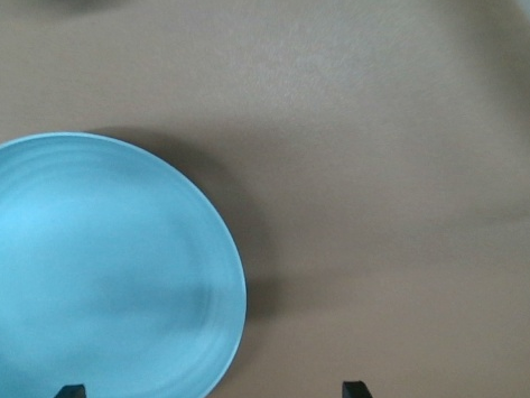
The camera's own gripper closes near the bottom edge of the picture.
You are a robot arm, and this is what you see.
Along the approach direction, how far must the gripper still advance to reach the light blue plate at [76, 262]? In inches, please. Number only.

4.7

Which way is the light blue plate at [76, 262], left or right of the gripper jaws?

left

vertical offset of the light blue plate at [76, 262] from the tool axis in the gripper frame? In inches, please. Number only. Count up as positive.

1.0

